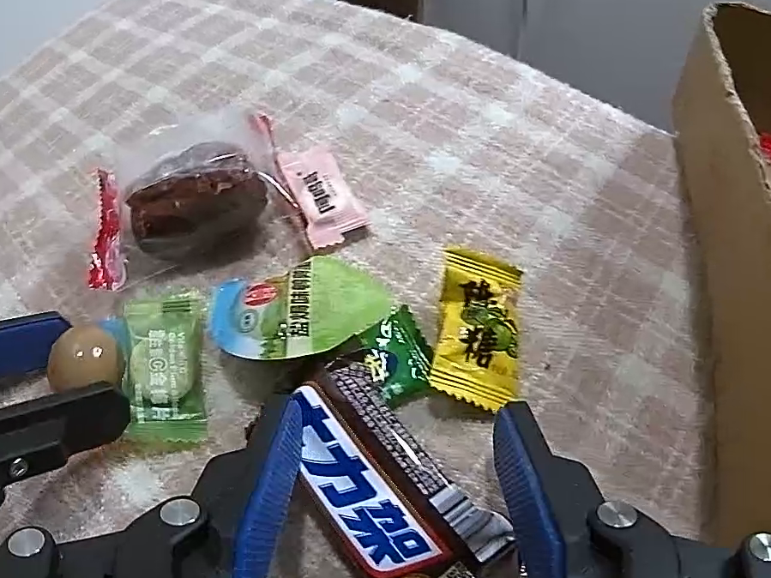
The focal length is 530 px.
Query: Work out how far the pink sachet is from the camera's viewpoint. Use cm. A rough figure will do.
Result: 19 centimeters.
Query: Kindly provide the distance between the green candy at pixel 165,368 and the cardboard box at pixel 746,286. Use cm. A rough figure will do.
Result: 17 centimeters.
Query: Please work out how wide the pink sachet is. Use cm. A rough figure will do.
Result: 2 centimeters.
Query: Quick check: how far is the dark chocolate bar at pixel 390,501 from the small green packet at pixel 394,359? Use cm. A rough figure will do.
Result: 4 centimeters.
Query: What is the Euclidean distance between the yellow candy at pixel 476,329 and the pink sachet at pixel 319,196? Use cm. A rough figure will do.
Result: 8 centimeters.
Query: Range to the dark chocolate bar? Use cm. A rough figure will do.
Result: 11 centimeters.
